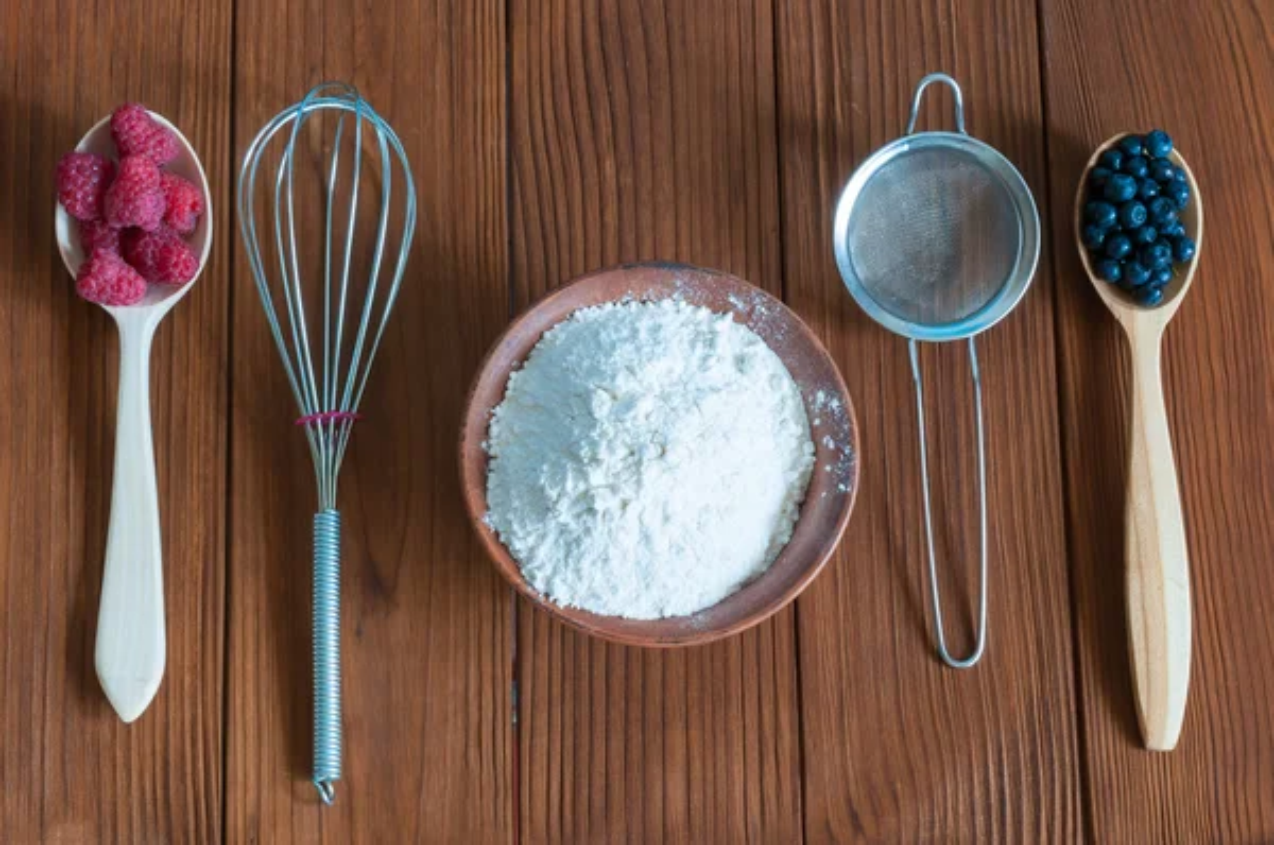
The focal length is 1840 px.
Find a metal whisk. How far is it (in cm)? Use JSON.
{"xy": [334, 300], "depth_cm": 64.2}
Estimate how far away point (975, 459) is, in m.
0.640
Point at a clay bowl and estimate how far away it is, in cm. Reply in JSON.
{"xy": [805, 374], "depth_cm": 60.8}
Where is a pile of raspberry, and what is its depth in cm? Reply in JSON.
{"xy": [130, 211], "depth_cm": 60.8}
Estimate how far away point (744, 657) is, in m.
0.631
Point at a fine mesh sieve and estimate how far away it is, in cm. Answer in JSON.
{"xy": [939, 266], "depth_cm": 63.9}
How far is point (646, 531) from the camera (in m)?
0.581
